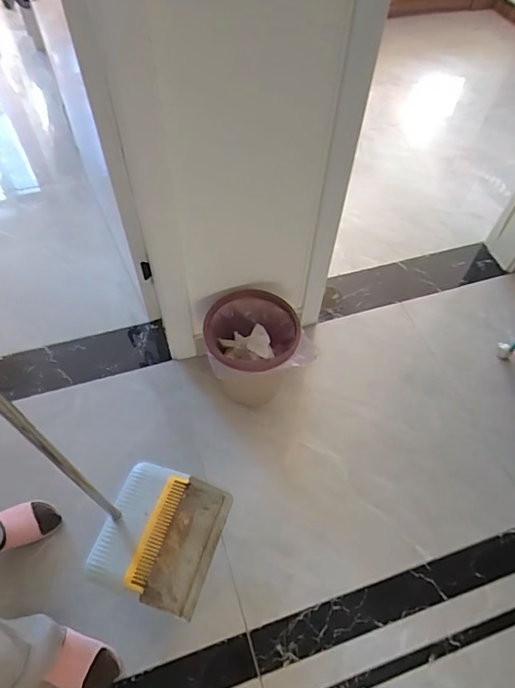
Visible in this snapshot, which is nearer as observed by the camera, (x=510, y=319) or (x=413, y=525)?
(x=413, y=525)

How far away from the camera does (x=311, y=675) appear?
3.331 feet

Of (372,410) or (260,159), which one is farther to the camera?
(372,410)

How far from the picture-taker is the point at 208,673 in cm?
101.2

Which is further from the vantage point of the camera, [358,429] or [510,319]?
[510,319]

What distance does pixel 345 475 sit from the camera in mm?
1268

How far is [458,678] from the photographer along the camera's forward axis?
3.387 ft

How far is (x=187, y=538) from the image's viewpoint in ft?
3.521

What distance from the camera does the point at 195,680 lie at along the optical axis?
1.005 m

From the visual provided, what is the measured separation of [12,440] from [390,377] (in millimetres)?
1172

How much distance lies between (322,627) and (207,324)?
0.773m

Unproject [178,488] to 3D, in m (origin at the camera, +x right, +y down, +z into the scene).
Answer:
(-0.180, 0.328, 1.043)

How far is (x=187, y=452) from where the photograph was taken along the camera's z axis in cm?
130.8

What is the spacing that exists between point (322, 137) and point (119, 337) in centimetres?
88.1

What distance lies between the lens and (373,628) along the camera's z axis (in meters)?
1.067

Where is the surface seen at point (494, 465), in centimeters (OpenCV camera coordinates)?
(69.3, 35.5, 134.6)

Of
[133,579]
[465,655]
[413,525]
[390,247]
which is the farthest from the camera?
[390,247]

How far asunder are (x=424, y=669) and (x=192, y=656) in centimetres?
51.9

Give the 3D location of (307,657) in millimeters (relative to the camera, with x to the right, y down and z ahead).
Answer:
(112, 704, 1034)

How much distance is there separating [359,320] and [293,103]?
2.470 feet

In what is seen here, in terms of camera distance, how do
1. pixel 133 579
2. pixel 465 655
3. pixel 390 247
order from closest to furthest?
pixel 133 579
pixel 465 655
pixel 390 247

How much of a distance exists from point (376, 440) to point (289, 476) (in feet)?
0.938

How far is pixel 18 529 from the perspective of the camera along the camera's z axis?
1098 millimetres
